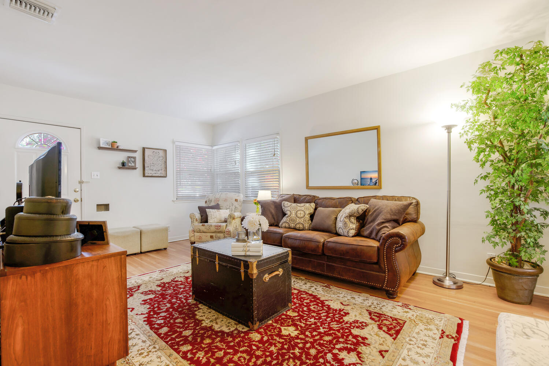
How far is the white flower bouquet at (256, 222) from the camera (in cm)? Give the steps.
Edge pixels: (241, 223), (268, 223)
Real span ≈ 25.5 cm
Span in the image = 268 - 241 = 27 px
Focal length ≈ 250 px
Depth = focal length * real span / span in the image = 250 * 25.5 / 27 = 236.1 cm
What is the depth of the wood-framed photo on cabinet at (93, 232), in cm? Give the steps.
Edge pixels: (77, 230), (108, 230)
Real span ≈ 20.2 cm
Span in the image = 108 - 77 = 31 px
Depth = focal length * real span / span in the image = 250 * 20.2 / 31 = 162.9 cm
